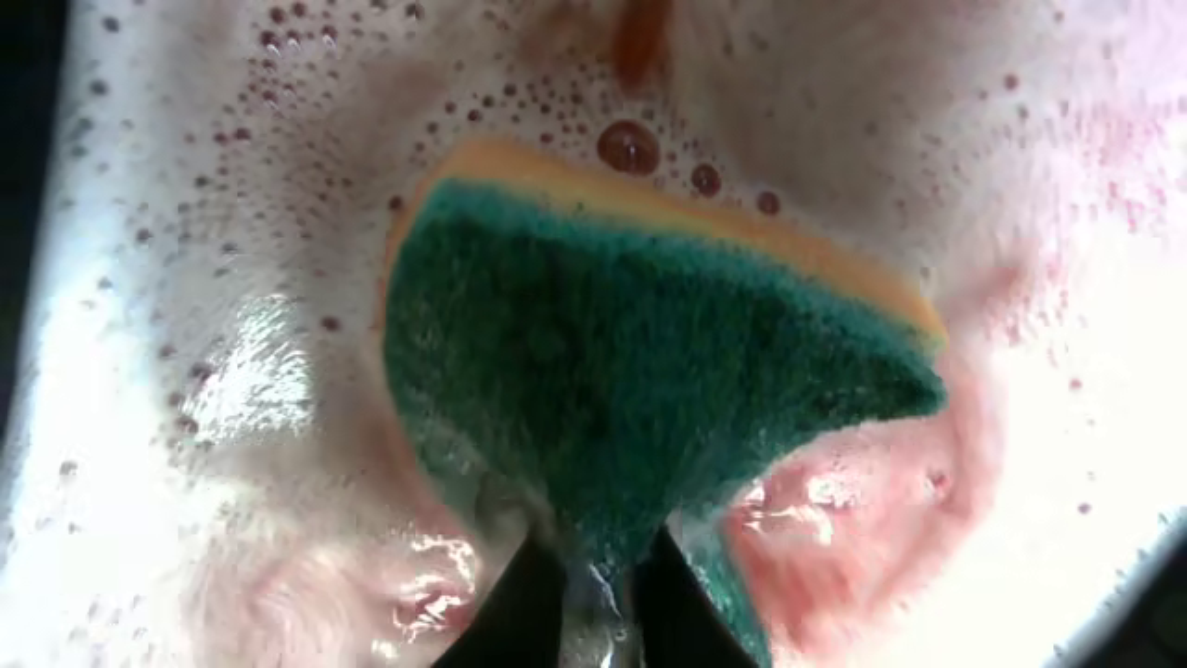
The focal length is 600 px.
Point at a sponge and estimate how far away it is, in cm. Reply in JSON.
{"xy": [637, 336], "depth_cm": 8.5}
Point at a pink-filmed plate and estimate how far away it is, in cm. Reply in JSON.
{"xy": [232, 537], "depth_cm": 9.4}
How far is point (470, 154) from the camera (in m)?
0.081
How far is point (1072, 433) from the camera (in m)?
0.105
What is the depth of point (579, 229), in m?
0.082
